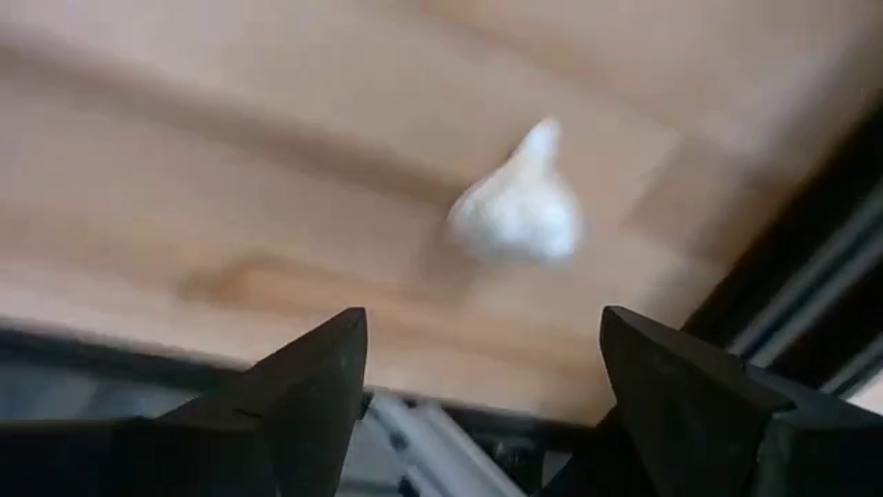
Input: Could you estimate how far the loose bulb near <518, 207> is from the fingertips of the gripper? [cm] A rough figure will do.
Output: I estimate 3 centimeters.
